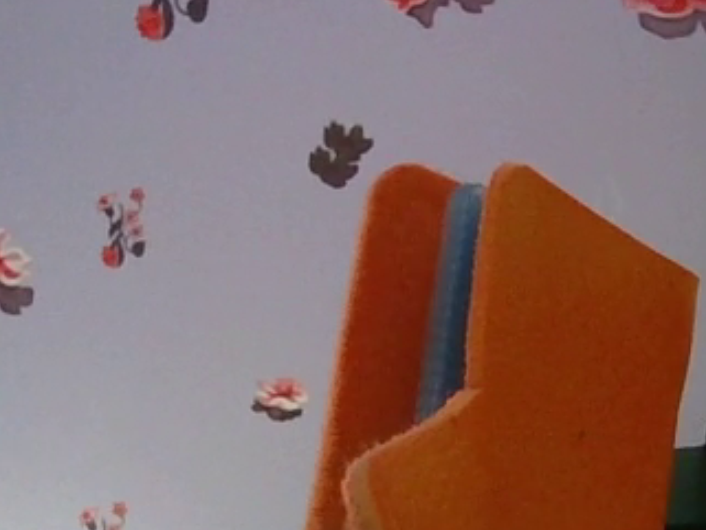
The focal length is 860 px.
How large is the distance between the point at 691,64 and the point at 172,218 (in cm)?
46.0

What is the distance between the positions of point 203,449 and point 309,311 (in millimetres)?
150

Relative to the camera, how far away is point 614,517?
0.122 metres

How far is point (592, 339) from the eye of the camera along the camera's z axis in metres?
0.120

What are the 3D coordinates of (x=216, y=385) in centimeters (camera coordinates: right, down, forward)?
(-11.4, 10.4, 74.9)

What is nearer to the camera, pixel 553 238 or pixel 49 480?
pixel 553 238

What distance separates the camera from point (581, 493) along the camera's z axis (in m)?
0.115

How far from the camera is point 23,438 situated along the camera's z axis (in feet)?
2.549

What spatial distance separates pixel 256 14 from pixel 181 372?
0.314 metres

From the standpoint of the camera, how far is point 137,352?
762 mm

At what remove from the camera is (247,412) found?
0.744 metres

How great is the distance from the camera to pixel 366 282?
0.376 ft

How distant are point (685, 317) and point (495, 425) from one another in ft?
0.186

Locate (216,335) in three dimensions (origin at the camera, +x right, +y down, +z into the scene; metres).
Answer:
(-0.114, 0.061, 0.751)

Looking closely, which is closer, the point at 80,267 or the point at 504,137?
the point at 504,137

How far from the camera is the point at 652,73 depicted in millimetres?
700

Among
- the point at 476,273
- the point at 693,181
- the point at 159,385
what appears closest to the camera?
the point at 476,273

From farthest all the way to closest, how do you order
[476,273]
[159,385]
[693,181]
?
[159,385], [693,181], [476,273]

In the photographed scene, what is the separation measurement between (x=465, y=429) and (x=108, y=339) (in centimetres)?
71.5

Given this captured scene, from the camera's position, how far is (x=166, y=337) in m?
0.758

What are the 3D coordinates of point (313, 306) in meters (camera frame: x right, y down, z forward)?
(-0.032, 0.036, 0.738)

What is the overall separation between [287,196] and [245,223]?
42 millimetres

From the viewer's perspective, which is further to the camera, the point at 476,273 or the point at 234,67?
the point at 234,67
